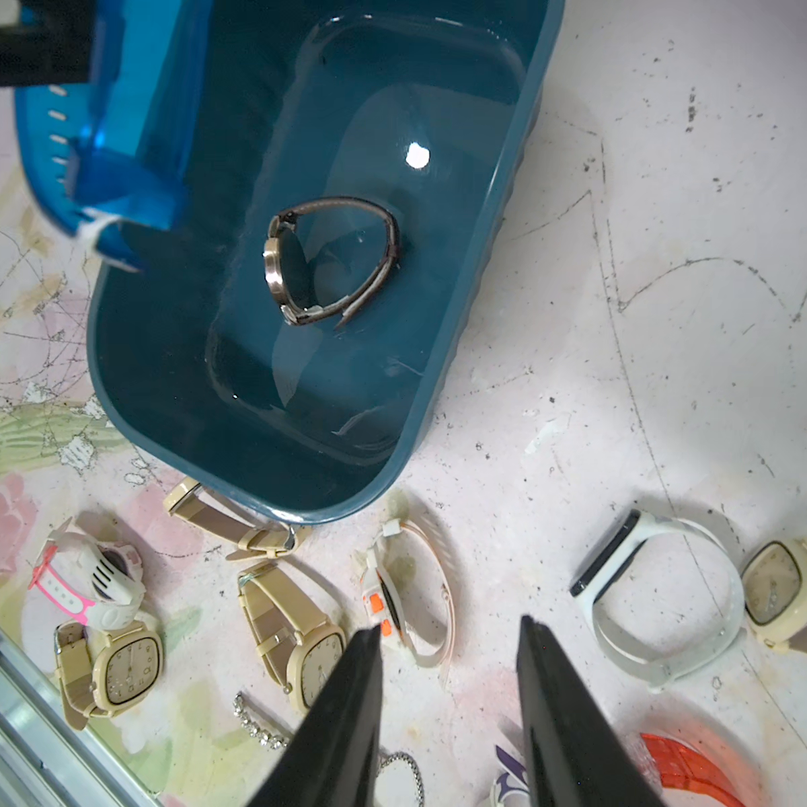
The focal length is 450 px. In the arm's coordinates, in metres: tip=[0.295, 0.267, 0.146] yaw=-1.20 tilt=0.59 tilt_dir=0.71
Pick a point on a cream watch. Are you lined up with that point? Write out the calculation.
Cream watch: pixel (109, 662)
Where the gripper would land: (505, 530)
Offset right in the image ≈ -0.212 m
Offset up in the image ≈ -0.072 m
Image right, in the arm's axes = (cos(yaw), sin(yaw)) = (cos(-1.20), sin(-1.20)) = (0.362, -0.932)
Image up, in the arm's axes = (-sin(yaw), cos(yaw)) = (0.932, 0.362)
Move = offset right · image right + offset up · image up = -0.212 · (0.362, -0.932) + (-0.072) · (0.932, 0.362) = (-0.144, 0.172) m
New position = tip + move = (0.295, 0.267) + (-0.144, 0.172) = (0.151, 0.439) m
Length of the move = √((-0.144)² + 0.172²) = 0.224 m
Lined up (within 0.02 m)? 0.224 ≥ 0.02, so no
